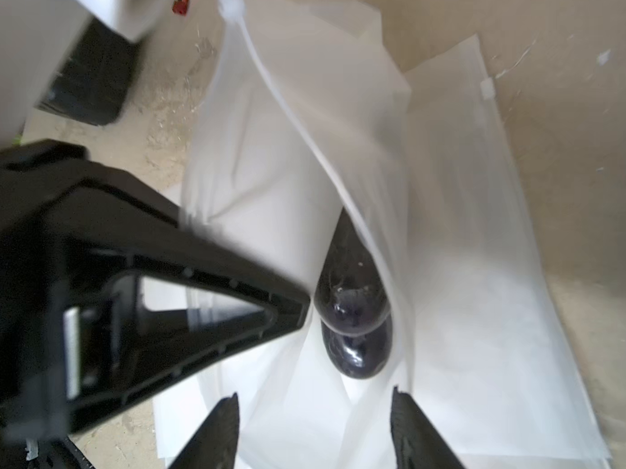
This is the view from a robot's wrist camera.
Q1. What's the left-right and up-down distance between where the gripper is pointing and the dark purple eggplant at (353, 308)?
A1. right: 1.6 cm and up: 0.9 cm

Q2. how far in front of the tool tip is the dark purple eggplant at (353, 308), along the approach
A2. 3.8 cm

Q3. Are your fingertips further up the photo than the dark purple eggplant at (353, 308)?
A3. no

